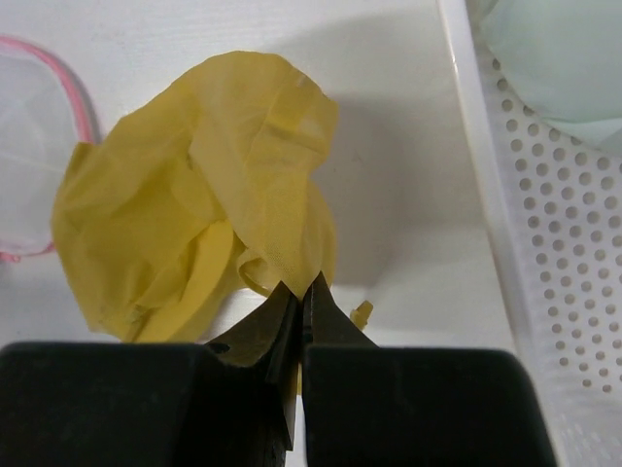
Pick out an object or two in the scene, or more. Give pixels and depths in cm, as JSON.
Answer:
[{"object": "pale mint garment", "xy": [554, 58], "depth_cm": 18.2}]

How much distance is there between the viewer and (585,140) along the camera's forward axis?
0.20 m

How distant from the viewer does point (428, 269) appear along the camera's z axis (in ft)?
0.83

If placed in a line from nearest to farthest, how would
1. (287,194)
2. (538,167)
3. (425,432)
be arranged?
(425,432) → (287,194) → (538,167)

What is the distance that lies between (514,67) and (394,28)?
0.08m

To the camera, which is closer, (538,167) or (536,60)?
(536,60)

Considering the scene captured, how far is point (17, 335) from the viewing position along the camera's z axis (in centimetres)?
32.1

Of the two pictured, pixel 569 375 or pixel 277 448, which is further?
pixel 569 375

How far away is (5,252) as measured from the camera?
300 mm

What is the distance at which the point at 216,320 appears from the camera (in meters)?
0.28

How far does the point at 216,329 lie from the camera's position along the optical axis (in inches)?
11.25

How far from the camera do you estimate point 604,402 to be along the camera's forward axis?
0.25 m

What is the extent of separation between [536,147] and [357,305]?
147 millimetres

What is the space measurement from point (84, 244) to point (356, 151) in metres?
0.19

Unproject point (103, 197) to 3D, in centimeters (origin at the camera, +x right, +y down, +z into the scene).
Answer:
(-13.8, -2.2, 24.4)

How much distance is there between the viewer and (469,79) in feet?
0.49

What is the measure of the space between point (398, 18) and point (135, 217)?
8.12 inches

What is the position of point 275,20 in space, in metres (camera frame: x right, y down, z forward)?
(-0.027, -0.131, 0.235)
